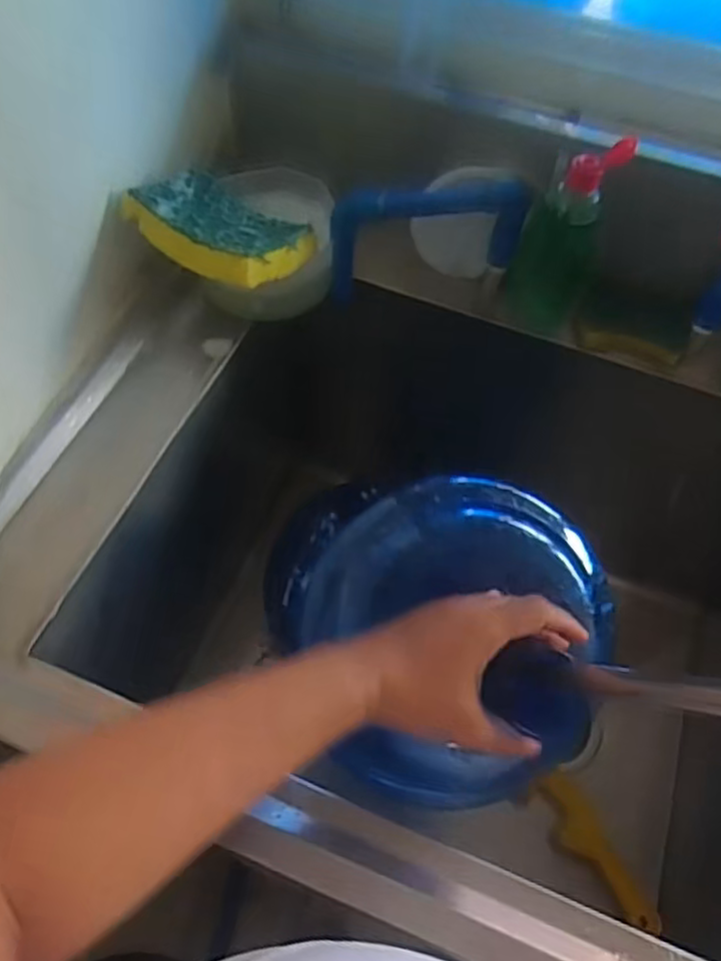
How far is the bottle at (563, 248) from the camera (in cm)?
63.7
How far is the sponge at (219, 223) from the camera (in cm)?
59.2
